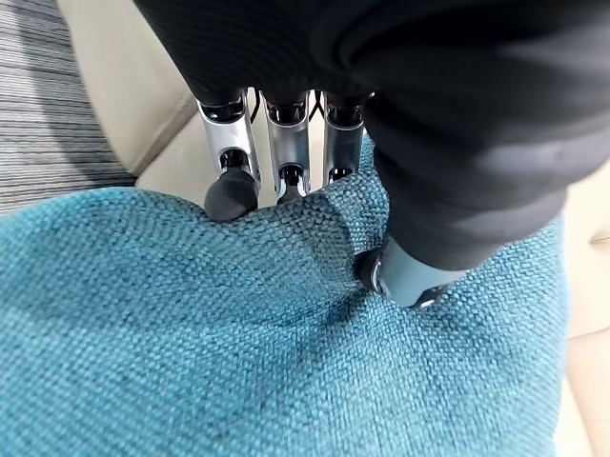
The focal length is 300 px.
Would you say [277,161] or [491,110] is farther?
[277,161]

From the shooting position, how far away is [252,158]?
0.459 ft

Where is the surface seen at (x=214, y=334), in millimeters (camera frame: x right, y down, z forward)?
(-32, 30, 100)

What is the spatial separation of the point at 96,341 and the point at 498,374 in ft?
0.431

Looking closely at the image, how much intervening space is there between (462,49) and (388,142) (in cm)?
2.1

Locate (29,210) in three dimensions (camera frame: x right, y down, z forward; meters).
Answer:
(-0.089, -0.011, 0.094)

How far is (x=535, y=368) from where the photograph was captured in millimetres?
107

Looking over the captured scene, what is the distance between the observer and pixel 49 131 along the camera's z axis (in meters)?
0.476

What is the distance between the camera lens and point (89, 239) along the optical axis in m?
0.096

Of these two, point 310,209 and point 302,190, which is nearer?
point 310,209

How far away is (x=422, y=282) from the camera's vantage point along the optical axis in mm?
88

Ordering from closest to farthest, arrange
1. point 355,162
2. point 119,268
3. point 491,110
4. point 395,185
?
point 491,110 < point 395,185 < point 119,268 < point 355,162

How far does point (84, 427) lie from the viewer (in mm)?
78

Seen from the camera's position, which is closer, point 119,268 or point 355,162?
point 119,268

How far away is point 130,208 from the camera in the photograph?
101mm

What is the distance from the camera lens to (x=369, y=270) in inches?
4.20

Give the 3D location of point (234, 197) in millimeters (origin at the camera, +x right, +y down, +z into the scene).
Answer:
(-29, -19, 115)

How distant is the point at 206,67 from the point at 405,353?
0.107 m

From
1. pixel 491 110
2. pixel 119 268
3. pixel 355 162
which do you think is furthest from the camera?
pixel 355 162

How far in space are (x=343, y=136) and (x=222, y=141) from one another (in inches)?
2.15

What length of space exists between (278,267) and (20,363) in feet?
0.251

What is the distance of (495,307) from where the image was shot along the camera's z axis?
0.360 ft

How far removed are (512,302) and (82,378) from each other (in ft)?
0.466
